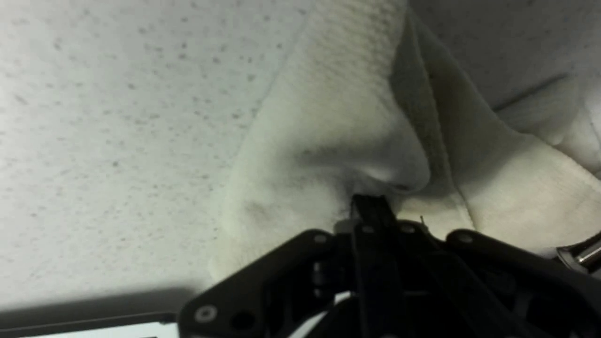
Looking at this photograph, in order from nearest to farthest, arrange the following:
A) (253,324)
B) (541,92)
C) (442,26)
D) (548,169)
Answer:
(253,324)
(442,26)
(541,92)
(548,169)

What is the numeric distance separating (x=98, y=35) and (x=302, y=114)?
0.067m

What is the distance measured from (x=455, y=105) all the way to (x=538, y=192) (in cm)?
9.4

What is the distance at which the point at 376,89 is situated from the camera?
122mm

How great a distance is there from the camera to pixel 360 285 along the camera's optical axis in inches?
3.57

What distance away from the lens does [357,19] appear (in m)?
0.105

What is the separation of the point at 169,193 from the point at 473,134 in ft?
0.452

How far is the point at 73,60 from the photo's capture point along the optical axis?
0.101 m

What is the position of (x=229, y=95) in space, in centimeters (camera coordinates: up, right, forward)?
(2.6, -2.5, 12.0)

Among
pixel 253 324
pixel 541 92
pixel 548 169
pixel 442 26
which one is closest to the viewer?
pixel 253 324

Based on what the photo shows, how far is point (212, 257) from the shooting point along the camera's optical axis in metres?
0.203

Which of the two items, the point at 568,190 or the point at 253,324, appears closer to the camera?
the point at 253,324

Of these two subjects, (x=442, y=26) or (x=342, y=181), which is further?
(x=342, y=181)

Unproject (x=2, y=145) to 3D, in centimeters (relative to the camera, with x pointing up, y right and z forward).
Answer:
(0.8, -10.4, 12.0)

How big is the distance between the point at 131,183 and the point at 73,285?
103 millimetres

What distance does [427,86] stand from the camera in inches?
5.16

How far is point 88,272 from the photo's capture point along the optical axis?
0.627 feet

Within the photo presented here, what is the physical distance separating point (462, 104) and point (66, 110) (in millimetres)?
145

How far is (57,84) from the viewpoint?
0.106 meters

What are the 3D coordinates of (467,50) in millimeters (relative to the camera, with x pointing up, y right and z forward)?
(43, 59, 123)

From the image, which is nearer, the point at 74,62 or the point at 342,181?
the point at 74,62

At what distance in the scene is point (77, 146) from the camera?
12.5 cm

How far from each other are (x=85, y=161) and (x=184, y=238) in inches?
2.67
